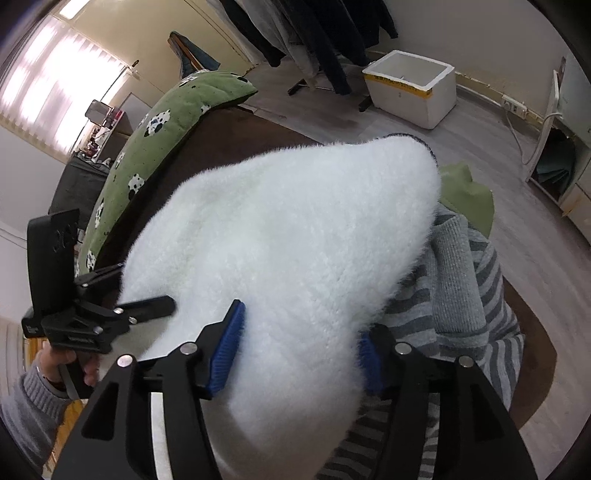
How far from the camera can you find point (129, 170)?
56.2 cm

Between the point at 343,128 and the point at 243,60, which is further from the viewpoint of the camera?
the point at 243,60

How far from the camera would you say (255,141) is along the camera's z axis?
1.366 feet

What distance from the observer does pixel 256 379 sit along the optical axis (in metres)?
0.082

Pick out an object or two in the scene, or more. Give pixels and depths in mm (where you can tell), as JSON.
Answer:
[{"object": "white foam box", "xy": [410, 88], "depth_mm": 694}, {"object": "fleece", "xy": [288, 251]}, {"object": "green blanket", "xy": [159, 129], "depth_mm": 546}, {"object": "grey striped sweater", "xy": [469, 295], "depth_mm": 104}]

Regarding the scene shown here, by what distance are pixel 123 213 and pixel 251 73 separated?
2.207 meters

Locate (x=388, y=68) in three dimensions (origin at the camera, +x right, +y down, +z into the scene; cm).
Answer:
(50.6, -96.1, 86.3)

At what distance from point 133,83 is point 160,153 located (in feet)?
5.209

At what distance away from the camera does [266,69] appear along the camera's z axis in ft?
5.901

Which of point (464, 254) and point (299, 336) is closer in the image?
point (299, 336)

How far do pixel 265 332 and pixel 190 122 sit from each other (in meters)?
0.689

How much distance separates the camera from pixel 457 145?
750 mm

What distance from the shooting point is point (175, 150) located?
58.5cm

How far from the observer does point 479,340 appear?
0.303 feet

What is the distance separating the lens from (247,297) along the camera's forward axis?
112mm

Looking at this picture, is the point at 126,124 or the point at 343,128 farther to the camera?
the point at 126,124

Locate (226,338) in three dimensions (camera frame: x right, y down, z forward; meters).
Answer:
(-0.027, 0.037, 0.084)

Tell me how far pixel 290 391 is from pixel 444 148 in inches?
42.57
